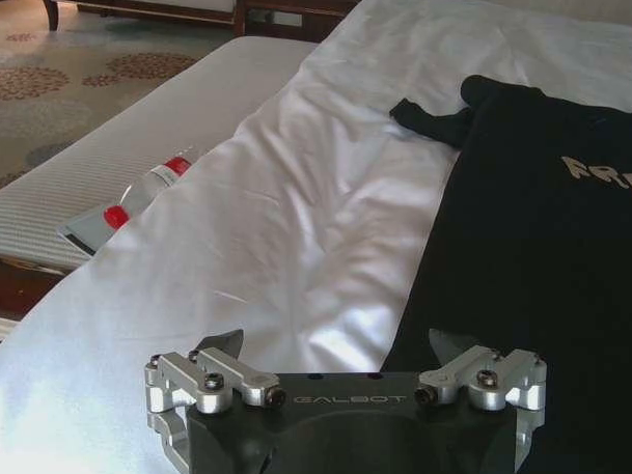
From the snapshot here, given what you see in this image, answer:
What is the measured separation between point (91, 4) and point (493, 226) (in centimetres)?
351.6

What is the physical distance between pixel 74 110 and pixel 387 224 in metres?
2.15

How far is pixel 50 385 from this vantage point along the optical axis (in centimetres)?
22.5

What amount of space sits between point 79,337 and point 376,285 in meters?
0.21

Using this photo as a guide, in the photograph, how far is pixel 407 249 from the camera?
1.174 ft

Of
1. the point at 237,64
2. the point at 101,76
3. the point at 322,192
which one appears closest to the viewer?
the point at 322,192

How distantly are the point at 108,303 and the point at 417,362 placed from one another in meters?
0.20

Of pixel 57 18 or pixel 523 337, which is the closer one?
pixel 523 337

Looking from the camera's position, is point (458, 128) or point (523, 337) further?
point (458, 128)

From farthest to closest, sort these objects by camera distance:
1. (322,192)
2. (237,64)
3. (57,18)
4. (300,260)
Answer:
1. (57,18)
2. (237,64)
3. (322,192)
4. (300,260)

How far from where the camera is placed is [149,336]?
24.5 cm

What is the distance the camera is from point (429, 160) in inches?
18.22

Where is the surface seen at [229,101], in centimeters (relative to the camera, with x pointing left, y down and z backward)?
(22.2, -35.1, -106.1)

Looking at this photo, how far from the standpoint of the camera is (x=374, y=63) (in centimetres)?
75.7

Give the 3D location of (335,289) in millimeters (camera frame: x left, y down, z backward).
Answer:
(-16, 43, -333)

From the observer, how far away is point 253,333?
271mm

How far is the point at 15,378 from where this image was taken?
0.23 metres

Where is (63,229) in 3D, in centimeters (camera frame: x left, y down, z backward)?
(37.1, -1.1, -59.7)

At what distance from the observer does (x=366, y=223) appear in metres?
0.40

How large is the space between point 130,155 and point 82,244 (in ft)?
0.94

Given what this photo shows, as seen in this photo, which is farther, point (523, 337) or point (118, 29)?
point (118, 29)

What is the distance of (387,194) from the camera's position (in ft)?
1.39

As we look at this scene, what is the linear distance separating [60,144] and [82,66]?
3.516 ft
